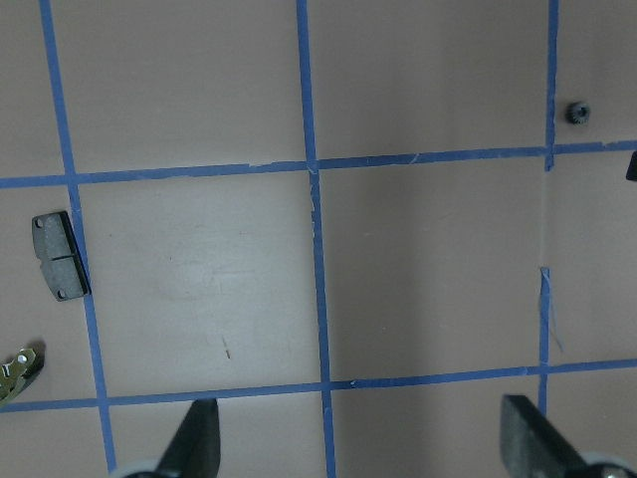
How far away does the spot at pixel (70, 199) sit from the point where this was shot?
459 mm
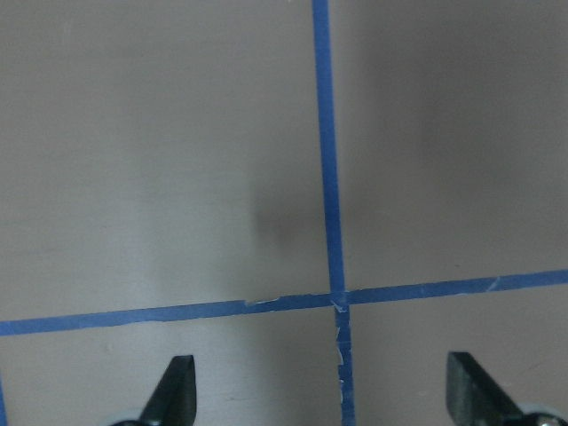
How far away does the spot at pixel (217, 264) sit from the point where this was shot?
273 mm
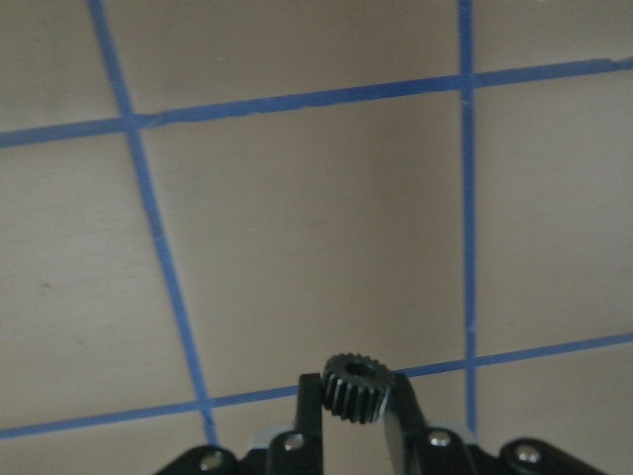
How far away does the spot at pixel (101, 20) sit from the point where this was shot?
293 mm
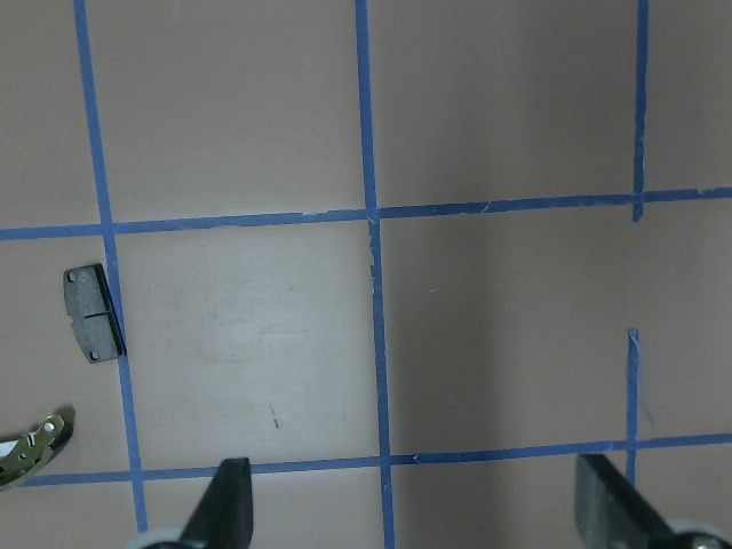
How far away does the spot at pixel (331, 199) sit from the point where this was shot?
477 mm
